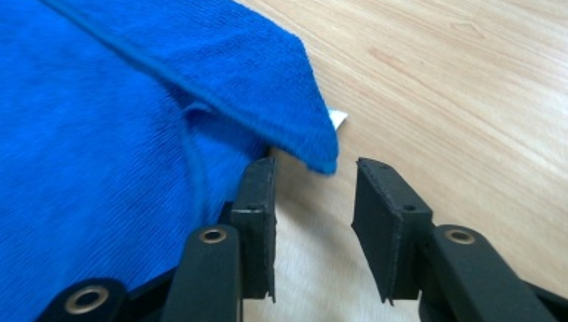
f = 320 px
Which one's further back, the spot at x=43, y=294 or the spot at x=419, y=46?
spot at x=419, y=46
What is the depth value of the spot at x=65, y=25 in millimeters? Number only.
170
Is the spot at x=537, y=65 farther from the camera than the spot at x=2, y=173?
Yes.
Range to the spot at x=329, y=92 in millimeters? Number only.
164
